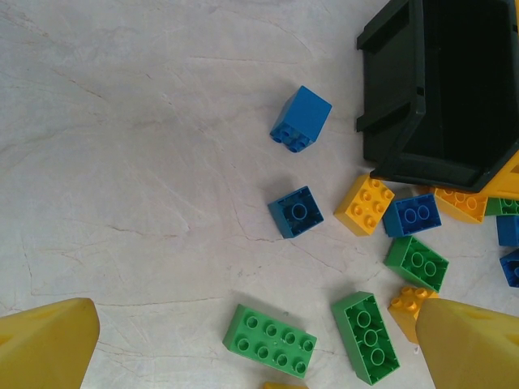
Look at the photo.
1. If the photo is rotated 90 degrees clockwise, which ends up farther left: the yellow brick at <366, 202> or the green brick at <256, 336>?
A: the yellow brick
B: the green brick
B
2. If the yellow brick at <366, 202> were moved to the opposite side of the gripper, would it then be to the right of the gripper from the camera's view?
A: no
B: yes
A
3. Relative to the yellow brick at <366, 202>, is a leftward gripper move in the camera view a move toward or away from it?
A: away from
B: toward
A
